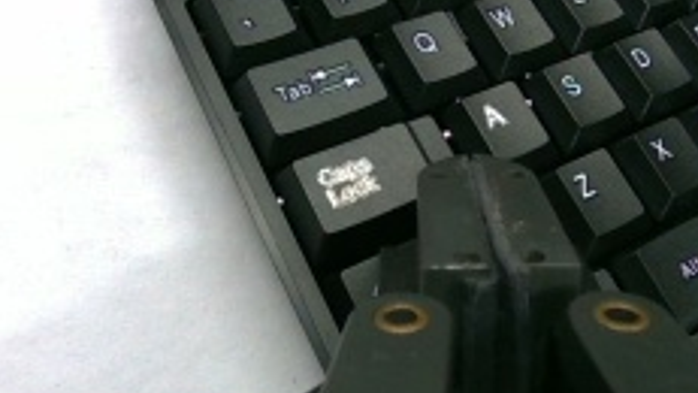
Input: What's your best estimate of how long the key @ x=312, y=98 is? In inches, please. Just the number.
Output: 1.0
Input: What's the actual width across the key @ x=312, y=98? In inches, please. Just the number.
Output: 0.7
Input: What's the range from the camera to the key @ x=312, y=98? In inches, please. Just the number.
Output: 4.5
